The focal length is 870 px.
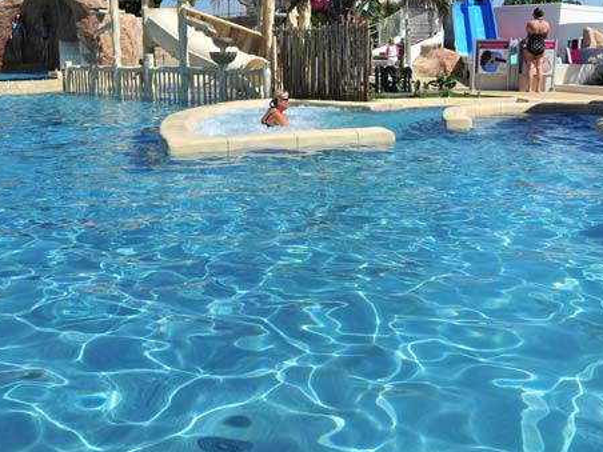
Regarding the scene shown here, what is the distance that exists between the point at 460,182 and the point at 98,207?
12.6 ft

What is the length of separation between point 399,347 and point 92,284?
2171 mm

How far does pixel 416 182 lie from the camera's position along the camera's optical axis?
30.4 feet

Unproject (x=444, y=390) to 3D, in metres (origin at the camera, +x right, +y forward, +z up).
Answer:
(0.66, 3.98, -0.76)

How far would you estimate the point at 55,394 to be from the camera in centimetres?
394

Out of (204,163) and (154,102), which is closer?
(204,163)

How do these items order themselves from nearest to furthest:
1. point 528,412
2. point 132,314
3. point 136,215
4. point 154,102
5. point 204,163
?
point 528,412, point 132,314, point 136,215, point 204,163, point 154,102

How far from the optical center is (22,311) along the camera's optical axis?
507cm

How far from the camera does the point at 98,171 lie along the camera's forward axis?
395 inches

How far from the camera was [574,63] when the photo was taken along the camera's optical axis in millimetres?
23900

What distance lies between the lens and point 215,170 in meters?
9.76

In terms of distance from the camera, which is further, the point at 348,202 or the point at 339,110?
the point at 339,110

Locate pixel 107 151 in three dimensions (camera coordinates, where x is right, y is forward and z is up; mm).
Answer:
(-2628, 11733, 1008)

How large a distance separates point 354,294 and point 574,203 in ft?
12.0

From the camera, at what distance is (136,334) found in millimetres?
4674

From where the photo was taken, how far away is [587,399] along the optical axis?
3.88m

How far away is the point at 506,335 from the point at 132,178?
226 inches

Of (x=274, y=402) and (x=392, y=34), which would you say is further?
(x=392, y=34)

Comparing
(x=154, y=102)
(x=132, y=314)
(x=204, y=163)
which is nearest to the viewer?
(x=132, y=314)

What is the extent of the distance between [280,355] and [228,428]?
0.84m

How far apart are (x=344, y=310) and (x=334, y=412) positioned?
4.48 ft

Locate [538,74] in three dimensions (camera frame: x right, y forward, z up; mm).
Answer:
(6137, 22526, 3935)

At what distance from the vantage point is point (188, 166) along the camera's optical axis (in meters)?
10.0
